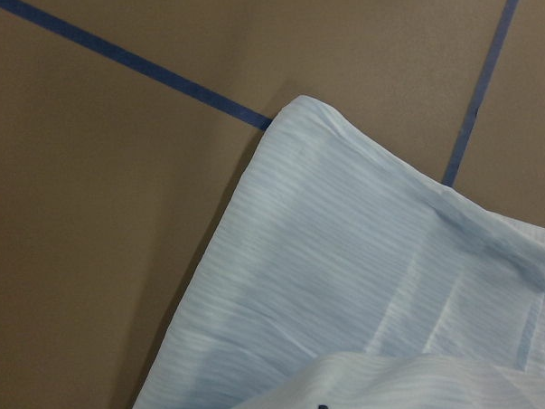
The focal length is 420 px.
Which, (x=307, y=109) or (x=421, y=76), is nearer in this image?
(x=307, y=109)

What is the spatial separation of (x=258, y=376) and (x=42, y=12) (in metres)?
0.284

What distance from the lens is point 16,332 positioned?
271 millimetres

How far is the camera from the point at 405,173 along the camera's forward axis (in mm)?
315

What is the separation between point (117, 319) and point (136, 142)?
4.68 inches

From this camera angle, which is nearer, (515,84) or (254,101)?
(254,101)

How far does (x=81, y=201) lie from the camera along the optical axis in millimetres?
278

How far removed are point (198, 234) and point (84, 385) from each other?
0.123 m

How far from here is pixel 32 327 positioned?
27.2cm

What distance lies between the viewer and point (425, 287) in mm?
317

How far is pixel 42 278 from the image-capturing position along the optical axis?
0.274 m

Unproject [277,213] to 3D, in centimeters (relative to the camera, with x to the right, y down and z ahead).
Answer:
(0.4, 0.6, 29.9)

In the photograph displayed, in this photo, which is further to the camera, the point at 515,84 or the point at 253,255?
the point at 515,84

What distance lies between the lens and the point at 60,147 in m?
0.276

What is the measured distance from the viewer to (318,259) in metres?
0.304

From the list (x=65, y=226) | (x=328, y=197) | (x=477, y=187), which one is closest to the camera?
(x=65, y=226)

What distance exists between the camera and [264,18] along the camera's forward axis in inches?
11.81

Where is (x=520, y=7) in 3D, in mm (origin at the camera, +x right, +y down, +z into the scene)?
(202, -161, 339)

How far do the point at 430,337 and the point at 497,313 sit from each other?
0.060m

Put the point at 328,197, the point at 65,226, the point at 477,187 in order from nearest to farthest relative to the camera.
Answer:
the point at 65,226, the point at 328,197, the point at 477,187

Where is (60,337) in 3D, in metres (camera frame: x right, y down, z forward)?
(-0.138, 0.086, 0.275)

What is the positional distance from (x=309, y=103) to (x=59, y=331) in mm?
228

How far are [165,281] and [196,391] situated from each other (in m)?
0.078
